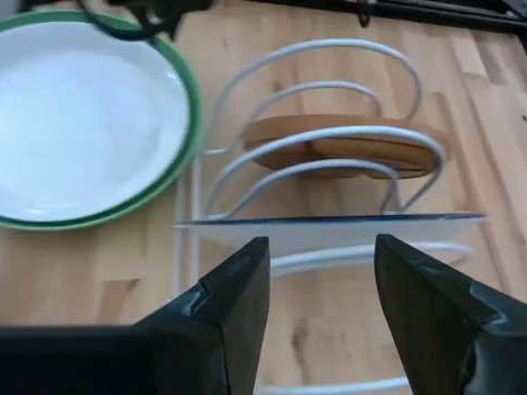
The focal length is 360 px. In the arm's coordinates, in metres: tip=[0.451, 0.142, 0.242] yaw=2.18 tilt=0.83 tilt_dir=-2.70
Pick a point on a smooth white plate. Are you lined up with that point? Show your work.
Smooth white plate: at (63, 102)
Spot straight below the gripper: (250, 334)
Error right in the picture ≈ -0.208 m
Error up in the picture ≈ 0.219 m
Picture right, in the arm's axes = (cos(yaw), sin(yaw)) = (cos(2.18), sin(2.18)) = (-0.572, 0.820)
Picture up, in the arm's axes = (-sin(yaw), cos(yaw)) = (-0.820, -0.572)
Move = error right · picture right + error up · picture up = -0.208 · (-0.572, 0.820) + 0.219 · (-0.820, -0.572) = (-0.061, -0.296) m
Target = tip + move = (0.451, 0.142) + (-0.061, -0.296) = (0.390, -0.154) m
Length of the move = √((-0.061)² + (-0.296)²) = 0.302 m
Lined up (within 0.02 m)? 0.302 ≥ 0.02, so no
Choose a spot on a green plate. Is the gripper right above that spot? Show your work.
Green plate: at (31, 18)
Spot straight below the gripper: (250, 334)
Error right in the picture ≈ -0.246 m
Error up in the picture ≈ 0.295 m
Picture right, in the arm's axes = (cos(yaw), sin(yaw)) = (cos(2.18), sin(2.18)) = (-0.572, 0.820)
Picture up, in the arm's axes = (-sin(yaw), cos(yaw)) = (-0.820, -0.572)
Move = error right · picture right + error up · picture up = -0.246 · (-0.572, 0.820) + 0.295 · (-0.820, -0.572) = (-0.101, -0.370) m
Target = tip + move = (0.451, 0.142) + (-0.101, -0.370) = (0.350, -0.228) m
Length of the move = √((-0.101)² + (-0.370)²) = 0.384 m
Lined up (within 0.02 m)? 0.384 ≥ 0.02, so no
